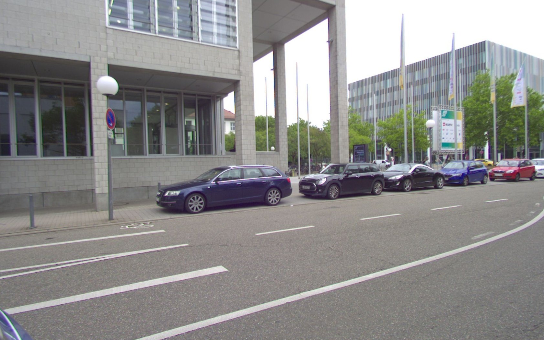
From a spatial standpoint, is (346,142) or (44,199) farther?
(346,142)

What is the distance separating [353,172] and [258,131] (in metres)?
4.28

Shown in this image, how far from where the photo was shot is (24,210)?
10823 mm

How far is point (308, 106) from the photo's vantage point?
35677mm

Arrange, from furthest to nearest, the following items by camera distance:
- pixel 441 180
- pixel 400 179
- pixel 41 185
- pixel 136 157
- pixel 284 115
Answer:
pixel 284 115
pixel 441 180
pixel 400 179
pixel 136 157
pixel 41 185

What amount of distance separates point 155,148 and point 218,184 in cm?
622

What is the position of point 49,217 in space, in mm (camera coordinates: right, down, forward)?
(-6488, 1348, 9387)

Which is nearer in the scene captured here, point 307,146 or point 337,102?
point 337,102

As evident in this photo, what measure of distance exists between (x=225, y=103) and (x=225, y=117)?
2.24 feet

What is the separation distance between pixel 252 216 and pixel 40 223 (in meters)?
5.71

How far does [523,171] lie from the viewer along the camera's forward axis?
21243 millimetres

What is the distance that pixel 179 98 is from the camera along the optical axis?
17527 mm

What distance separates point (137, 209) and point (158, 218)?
1.82m

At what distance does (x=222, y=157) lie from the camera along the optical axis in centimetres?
1554

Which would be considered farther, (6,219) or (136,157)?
(136,157)

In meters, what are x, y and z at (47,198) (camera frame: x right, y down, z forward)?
(-8.34, 1.02, 11.94)

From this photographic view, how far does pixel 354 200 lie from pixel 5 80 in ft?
44.6

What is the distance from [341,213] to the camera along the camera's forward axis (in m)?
9.32

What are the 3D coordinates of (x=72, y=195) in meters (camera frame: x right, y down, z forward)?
(-7.66, 0.94, 12.35)

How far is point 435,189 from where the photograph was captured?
16.2 m

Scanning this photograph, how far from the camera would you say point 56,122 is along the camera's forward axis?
18984mm

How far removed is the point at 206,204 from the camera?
10142 mm

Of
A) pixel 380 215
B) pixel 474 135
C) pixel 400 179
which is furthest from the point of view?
pixel 474 135
